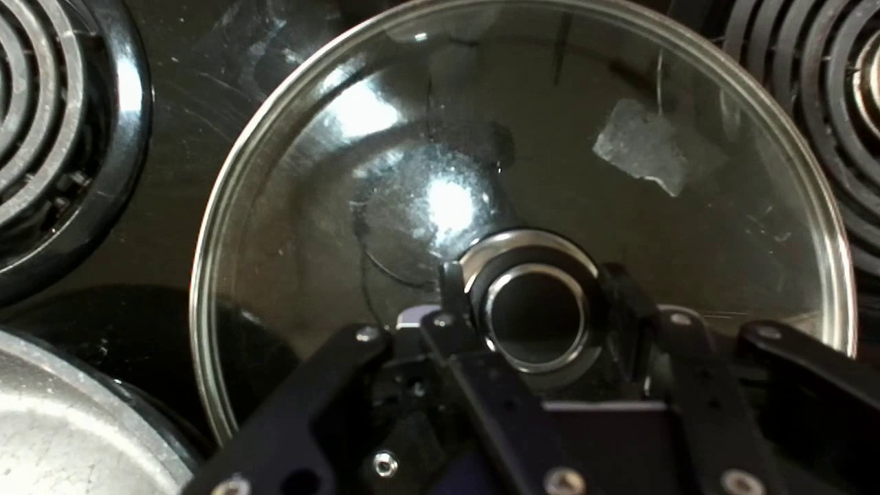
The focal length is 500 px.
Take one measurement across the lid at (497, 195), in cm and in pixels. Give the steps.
Actual span ≈ 24.5 cm
Edges: (201, 237), (809, 152)
Span in the image = √((809 − 201)² + (237 − 152)²) = 614 px
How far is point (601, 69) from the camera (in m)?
0.219
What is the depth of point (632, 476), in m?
0.080
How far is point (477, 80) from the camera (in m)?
0.223
